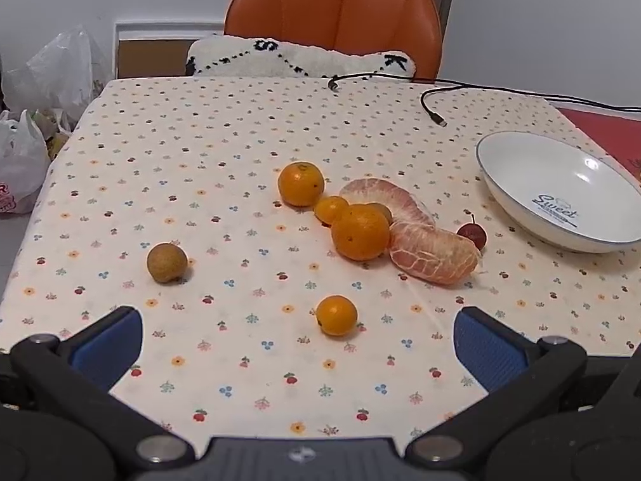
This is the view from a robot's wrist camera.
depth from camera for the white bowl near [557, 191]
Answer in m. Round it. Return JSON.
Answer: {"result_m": 0.47}
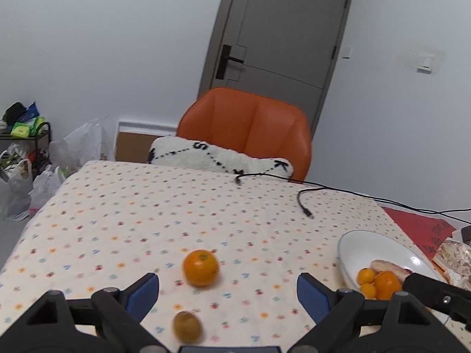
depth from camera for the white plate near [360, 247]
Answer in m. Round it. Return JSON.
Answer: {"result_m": 0.37}
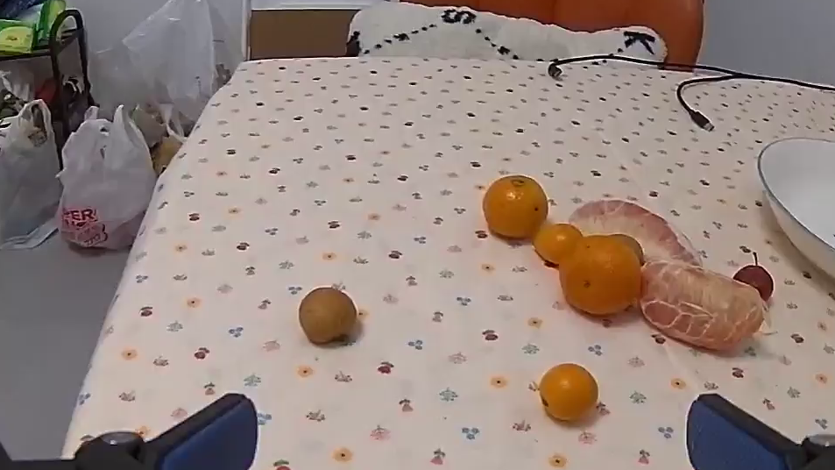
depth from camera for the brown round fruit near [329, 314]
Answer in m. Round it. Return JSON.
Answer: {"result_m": 0.30}
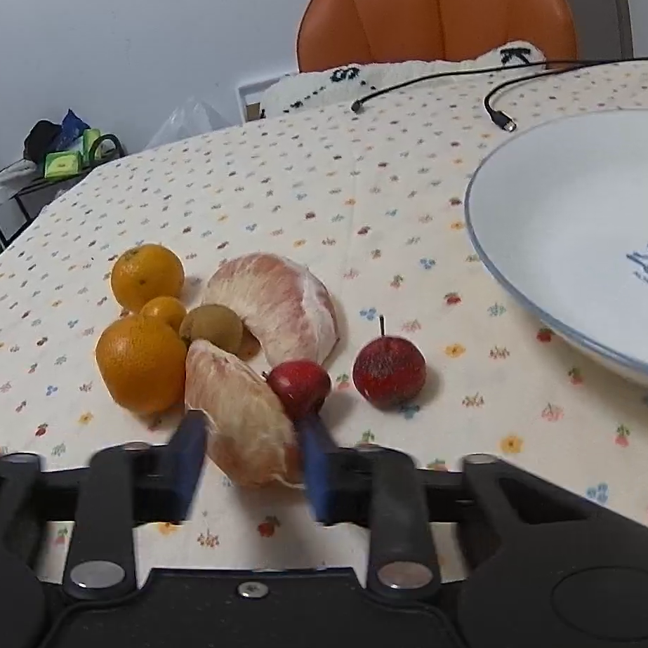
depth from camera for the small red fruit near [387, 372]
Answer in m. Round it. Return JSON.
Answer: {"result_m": 0.17}
